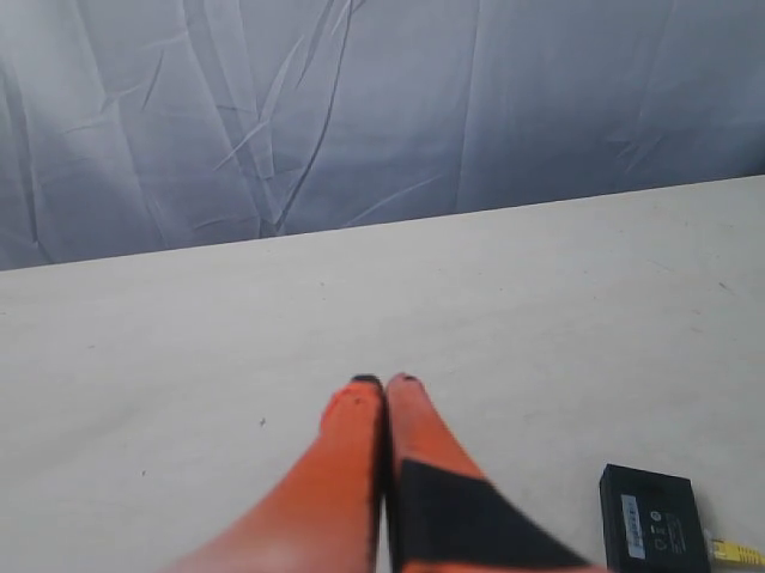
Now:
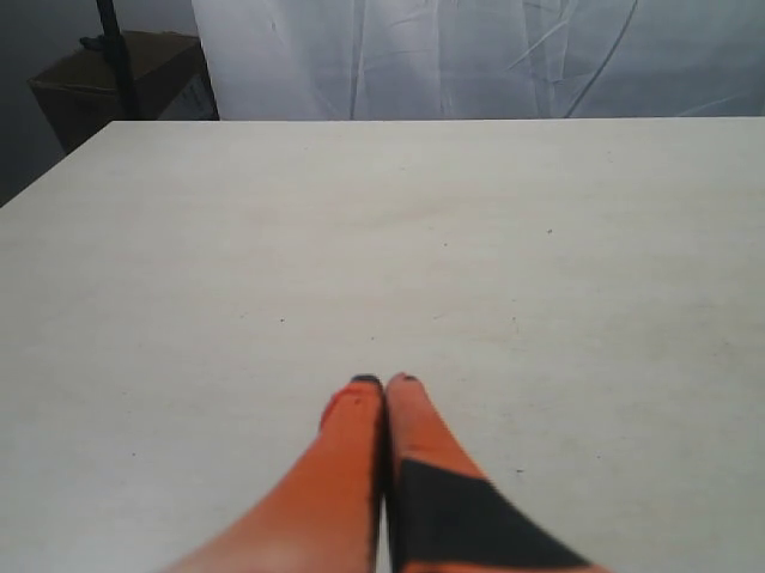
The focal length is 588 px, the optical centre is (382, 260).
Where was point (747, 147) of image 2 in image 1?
[440, 261]
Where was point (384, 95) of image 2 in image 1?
[73, 207]
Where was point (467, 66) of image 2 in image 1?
[168, 169]
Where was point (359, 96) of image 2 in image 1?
[40, 212]
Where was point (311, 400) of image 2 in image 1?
out of view
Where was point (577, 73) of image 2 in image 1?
[288, 168]
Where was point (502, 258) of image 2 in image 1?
[200, 480]
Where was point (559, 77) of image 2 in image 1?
[271, 173]
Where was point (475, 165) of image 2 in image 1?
[176, 325]
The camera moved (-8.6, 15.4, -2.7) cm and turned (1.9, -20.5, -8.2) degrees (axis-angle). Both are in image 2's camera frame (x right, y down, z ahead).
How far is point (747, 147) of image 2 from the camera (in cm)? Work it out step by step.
In image 1: (440, 261)
Lens distortion: small
Corrected for the turn = (440, 261) rotated by (-1.9, 20.5, 8.2) degrees = (667, 307)
Parallax in y = 307 - 147 = 160 px
Pixels from centre = 307 - 260 = 47 px
Depth = (focal length · move down - pixels from centre · move ahead) / parallax = (588 · 15.4 - 47 · (-2.7)) / 160 = (9055.2 - (-126.9)) / 160 = 9182.1 / 160 = 57.4 cm
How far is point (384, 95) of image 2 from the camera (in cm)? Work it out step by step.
In image 1: (73, 207)
Lens distortion: small
Corrected for the turn = (73, 207) rotated by (-1.9, 20.5, 8.2) degrees = (315, 207)
Parallax in y = 207 - 95 = 112 px
Pixels from centre = 207 - 260 = -53 px
Depth = (focal length · move down - pixels from centre · move ahead) / parallax = (588 · 15.4 - (-53) · (-2.7)) / 112 = (9055.2 - 143.1) / 112 = 8912.1 / 112 = 79.6 cm
